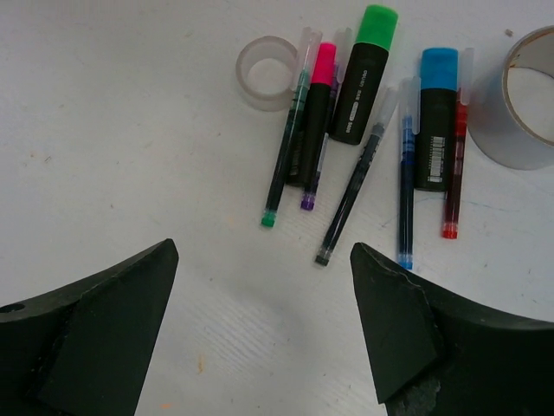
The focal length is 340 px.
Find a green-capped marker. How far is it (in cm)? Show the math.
Pixel: (376, 34)
Endpoints: (347, 69), (380, 79)
Size in pixels = √((380 − 347)² + (79 − 69)²) = 34 px
Real size ≈ 2.5 cm
Depth = focal length × real size / size in pixels = 340 × 2.5 / 34 = 25.0 cm
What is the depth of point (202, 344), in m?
0.24
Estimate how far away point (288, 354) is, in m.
0.24
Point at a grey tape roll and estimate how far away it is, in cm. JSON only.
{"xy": [499, 132], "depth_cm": 22.5}
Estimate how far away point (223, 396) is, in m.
0.24
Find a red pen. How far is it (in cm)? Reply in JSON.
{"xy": [466, 58], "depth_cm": 25.8}
